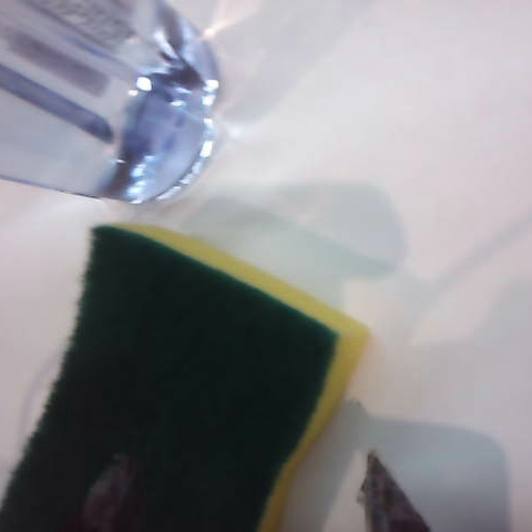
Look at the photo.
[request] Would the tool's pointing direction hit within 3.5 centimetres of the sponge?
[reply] Yes
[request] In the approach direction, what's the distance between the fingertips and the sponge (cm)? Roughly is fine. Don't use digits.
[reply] Three centimetres
